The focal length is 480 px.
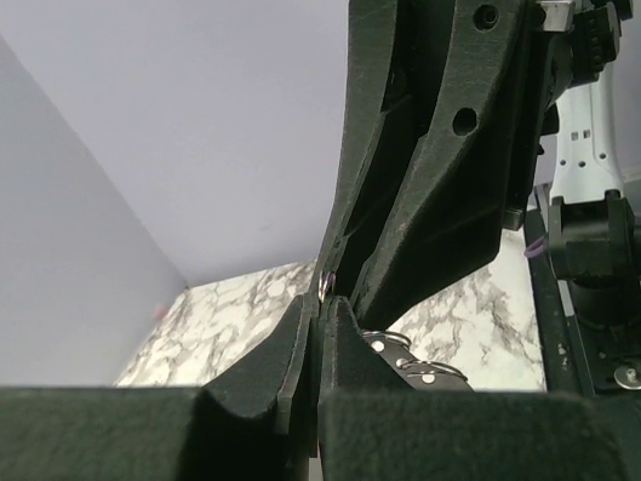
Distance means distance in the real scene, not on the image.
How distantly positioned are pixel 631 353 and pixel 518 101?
398 millimetres

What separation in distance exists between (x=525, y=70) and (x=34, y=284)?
822 millimetres

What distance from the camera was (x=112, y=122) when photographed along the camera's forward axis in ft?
2.89

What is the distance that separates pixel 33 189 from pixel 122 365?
1.126 ft

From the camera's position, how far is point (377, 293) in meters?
0.15

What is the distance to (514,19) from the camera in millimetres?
144

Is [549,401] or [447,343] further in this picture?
[447,343]

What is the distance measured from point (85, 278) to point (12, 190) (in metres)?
0.18

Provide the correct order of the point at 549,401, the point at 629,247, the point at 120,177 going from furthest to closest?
the point at 120,177
the point at 629,247
the point at 549,401

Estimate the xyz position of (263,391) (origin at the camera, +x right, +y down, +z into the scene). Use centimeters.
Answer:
(-0.9, 2.5, 7.7)

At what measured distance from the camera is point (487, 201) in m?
0.17

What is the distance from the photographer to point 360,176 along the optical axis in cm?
17.1

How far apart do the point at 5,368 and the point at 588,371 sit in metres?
0.77

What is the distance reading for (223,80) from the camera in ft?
2.57

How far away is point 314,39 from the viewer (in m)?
0.71

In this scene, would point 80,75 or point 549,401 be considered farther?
point 80,75

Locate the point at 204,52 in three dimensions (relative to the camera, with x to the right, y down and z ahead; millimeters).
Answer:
(-183, -297, 763)

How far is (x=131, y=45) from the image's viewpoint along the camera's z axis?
78.7cm

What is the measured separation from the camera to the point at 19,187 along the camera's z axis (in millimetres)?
792

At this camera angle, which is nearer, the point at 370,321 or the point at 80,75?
the point at 370,321

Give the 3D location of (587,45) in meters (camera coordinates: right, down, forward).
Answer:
(0.152, -0.111, 0.262)

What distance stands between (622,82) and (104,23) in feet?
2.57

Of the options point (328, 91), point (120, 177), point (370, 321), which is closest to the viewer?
point (370, 321)
